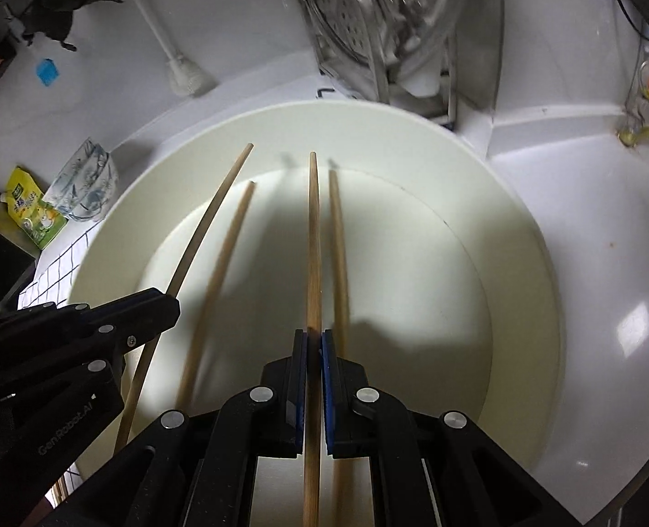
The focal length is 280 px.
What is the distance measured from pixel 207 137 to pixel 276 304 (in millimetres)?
139

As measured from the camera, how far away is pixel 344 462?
0.12 metres

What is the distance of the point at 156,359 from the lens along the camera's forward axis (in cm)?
16.9

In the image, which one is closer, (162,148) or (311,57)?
(311,57)

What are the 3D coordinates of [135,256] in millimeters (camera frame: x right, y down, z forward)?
(-160, -8, 200)

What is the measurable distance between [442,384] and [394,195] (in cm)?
12.5

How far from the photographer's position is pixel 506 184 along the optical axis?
108 millimetres

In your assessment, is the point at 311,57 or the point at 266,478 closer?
the point at 266,478

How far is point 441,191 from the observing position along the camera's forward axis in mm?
158

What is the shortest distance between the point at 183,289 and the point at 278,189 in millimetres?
106

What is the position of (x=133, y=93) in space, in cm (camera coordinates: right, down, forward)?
(-28.4, -26.4, 29.2)

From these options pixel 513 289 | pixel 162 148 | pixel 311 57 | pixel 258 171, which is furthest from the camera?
pixel 162 148

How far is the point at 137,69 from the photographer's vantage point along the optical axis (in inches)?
10.45

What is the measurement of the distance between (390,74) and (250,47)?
0.846 feet

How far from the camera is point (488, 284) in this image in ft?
0.45

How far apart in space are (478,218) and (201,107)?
410mm

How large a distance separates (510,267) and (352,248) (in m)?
0.10

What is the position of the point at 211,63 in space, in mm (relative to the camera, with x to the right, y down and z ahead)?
(-158, -294, 307)

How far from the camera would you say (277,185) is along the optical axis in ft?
0.70

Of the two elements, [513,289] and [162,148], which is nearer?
[513,289]

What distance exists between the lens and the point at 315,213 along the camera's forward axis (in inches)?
6.60

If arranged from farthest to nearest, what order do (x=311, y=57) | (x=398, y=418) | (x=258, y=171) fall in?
(x=311, y=57) → (x=258, y=171) → (x=398, y=418)

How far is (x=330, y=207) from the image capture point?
7.56 inches
